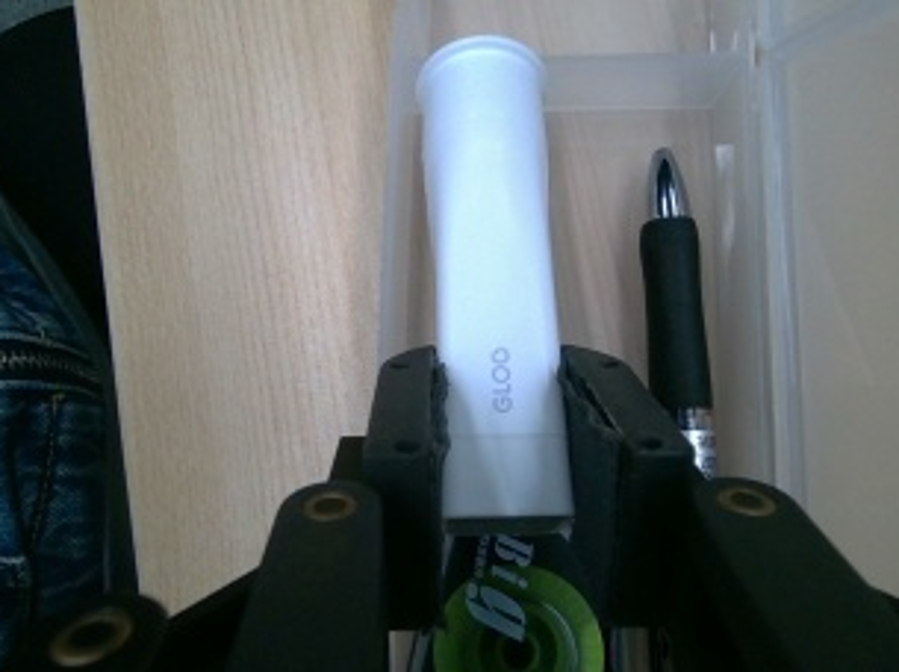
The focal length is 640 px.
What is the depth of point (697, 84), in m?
0.145
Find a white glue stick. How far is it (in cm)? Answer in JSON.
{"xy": [481, 78], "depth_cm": 10.7}
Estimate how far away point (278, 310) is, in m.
0.144
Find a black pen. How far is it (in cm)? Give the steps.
Pixel: (682, 390)
Opposite edges: (646, 316), (699, 311)
Size in the image = sqrt((699 - 646)**2 + (316 - 311)**2) = 53 px
Actual size ~ 1.0 cm
Depth = focal length * actual size / size in the image = 640 * 1.0 / 53 = 12.1 cm
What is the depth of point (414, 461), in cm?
7.1
